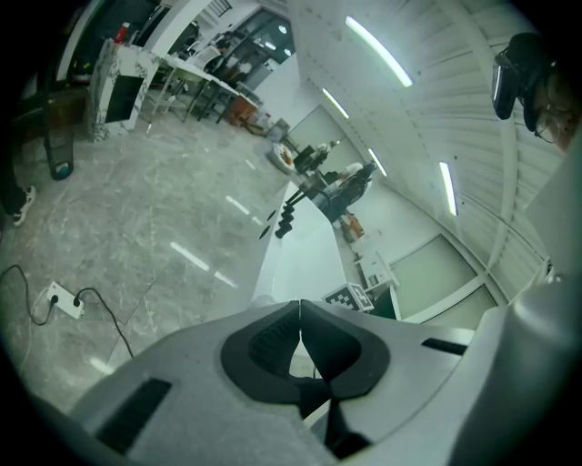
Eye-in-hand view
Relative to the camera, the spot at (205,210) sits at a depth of 1.09 m.
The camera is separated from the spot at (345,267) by 3.13 m.
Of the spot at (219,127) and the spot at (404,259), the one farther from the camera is the spot at (404,259).
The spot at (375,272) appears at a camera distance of 3.12 m.
